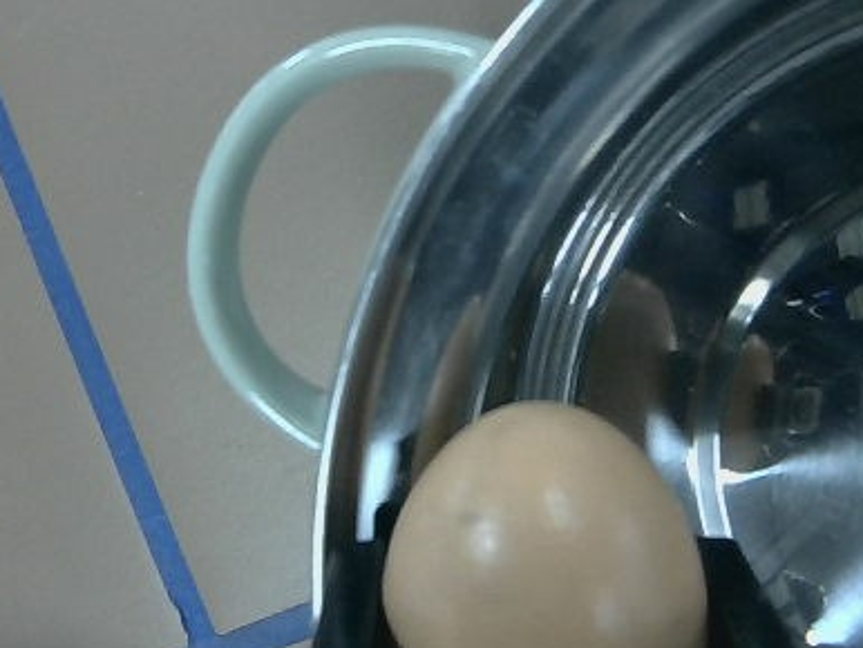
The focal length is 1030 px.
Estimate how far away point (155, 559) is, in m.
0.309
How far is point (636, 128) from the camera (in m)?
0.172
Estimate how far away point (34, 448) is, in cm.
31.8
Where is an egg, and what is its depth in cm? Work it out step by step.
Position in the image: (544, 582)
Opposite edges: (383, 584), (703, 584)
Apparent size = 703 - 383 = 320 px
True size ~ 4.0 cm
Depth = focal length * true size / apparent size = 1030 * 4.0 / 320 = 12.9 cm
